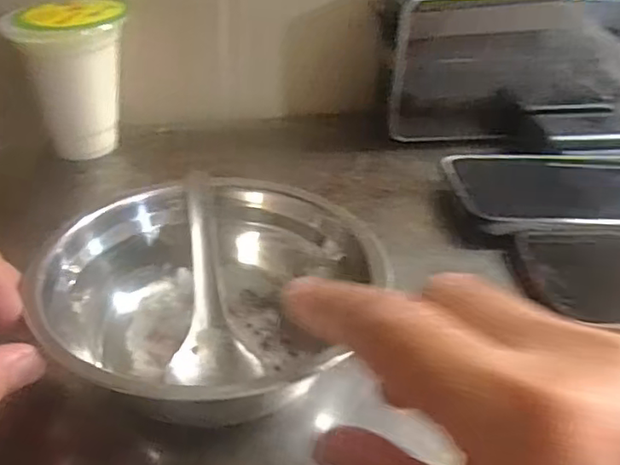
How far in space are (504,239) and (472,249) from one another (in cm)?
1.6

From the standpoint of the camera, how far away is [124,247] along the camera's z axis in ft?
0.972

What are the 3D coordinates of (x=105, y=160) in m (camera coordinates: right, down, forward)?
(-0.155, -0.055, 0.446)

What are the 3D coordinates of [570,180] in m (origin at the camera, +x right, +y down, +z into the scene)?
(0.181, -0.037, 0.503)

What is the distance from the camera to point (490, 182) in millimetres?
515

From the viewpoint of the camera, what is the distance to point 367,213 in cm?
39.1

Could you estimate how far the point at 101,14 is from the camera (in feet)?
1.324

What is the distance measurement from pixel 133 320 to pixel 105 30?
224 mm

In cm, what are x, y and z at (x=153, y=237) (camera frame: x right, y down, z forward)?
(-8.3, 0.2, 31.4)

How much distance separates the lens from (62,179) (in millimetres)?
422

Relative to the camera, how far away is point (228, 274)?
293 mm

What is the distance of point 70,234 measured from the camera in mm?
273

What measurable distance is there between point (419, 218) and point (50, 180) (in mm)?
253

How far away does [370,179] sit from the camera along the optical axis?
1.402 feet

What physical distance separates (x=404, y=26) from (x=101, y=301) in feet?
0.885

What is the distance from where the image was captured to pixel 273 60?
1.666 ft
